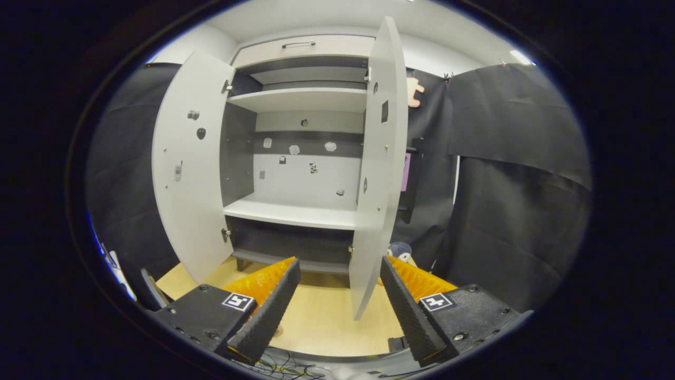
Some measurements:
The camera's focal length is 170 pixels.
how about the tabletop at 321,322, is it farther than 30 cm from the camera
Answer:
yes
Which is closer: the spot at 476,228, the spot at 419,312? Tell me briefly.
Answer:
the spot at 419,312
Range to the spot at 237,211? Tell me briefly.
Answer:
Somewhere near 50.3 cm.
